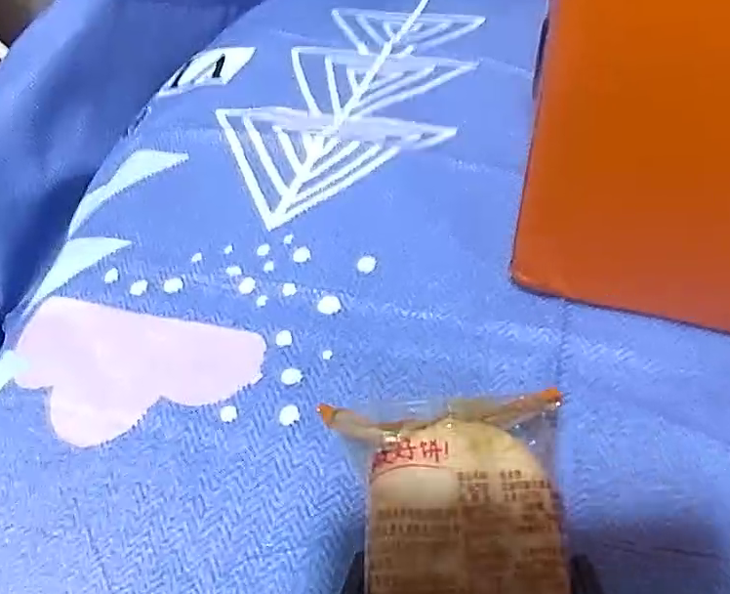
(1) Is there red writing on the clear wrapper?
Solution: Yes, there is
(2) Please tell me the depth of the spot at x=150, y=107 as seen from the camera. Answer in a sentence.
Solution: From where the picture was taken, the spot at x=150, y=107 is about 11.2 inches away.
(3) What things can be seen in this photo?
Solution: A packaged food item, a patterned cloth, an orange object and dark gripper tips
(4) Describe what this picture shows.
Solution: A clear-wrapped food item with printed text sits between dark gripper tips above a blue cloth decorated with white and pink shapes, with a flat orange object at the upper right.
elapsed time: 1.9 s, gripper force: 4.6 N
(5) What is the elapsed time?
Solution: 1.9 s
